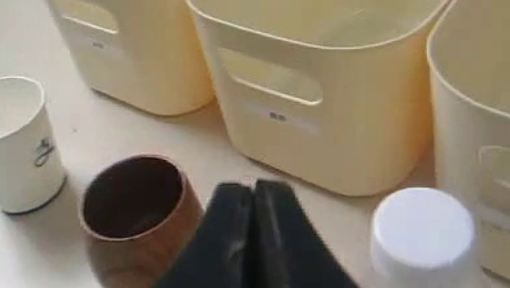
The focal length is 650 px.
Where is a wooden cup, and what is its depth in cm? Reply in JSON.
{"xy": [141, 208], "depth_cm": 43.4}
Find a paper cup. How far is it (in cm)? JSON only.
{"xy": [17, 177], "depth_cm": 47.1}
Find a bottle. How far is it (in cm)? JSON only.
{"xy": [431, 287], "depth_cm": 24.3}
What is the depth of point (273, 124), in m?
0.449
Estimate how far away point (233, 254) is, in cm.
8.9
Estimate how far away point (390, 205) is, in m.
0.263
